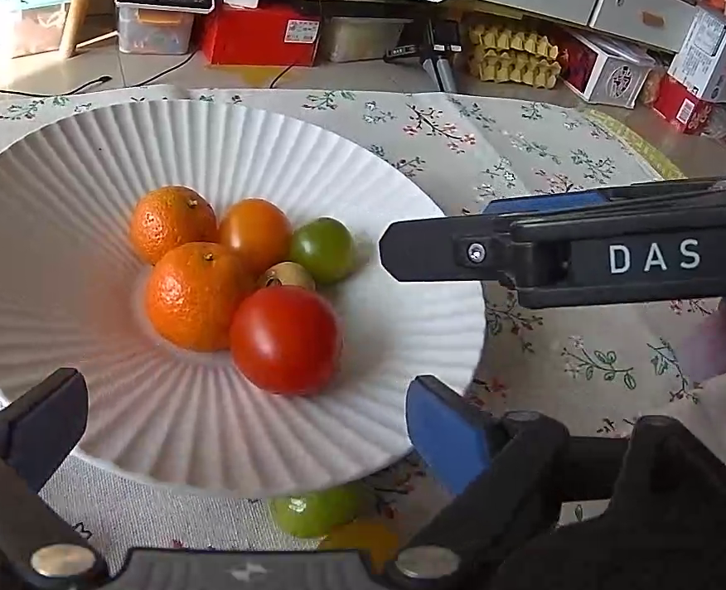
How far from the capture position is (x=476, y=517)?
7.3 centimetres

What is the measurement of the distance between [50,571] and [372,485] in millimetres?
171

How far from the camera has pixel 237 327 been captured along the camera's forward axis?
0.657 feet

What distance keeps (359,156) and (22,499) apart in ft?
0.824

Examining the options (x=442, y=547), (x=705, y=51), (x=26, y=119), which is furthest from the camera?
(x=705, y=51)

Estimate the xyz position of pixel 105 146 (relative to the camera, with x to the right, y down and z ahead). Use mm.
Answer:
(-116, -67, 258)

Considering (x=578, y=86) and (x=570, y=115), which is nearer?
(x=570, y=115)

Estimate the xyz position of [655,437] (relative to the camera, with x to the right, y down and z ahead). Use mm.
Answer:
(48, 23, 91)

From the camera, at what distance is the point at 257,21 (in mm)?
1087

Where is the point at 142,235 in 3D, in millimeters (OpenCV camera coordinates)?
(-86, -23, 232)

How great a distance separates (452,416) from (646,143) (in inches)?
20.55

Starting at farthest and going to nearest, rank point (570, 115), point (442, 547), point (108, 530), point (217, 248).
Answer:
point (570, 115) → point (217, 248) → point (108, 530) → point (442, 547)

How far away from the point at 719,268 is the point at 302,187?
0.689 ft

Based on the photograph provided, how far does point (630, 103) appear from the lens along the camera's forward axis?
1643 millimetres

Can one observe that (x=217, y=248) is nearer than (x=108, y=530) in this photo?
No

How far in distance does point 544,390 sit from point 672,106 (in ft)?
5.869

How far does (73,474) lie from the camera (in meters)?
0.184

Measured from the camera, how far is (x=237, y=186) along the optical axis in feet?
0.933

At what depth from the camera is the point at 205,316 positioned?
21.0cm

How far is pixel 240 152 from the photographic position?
0.952ft

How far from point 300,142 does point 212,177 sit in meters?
0.048

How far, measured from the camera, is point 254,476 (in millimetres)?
165

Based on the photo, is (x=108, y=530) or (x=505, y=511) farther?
(x=108, y=530)
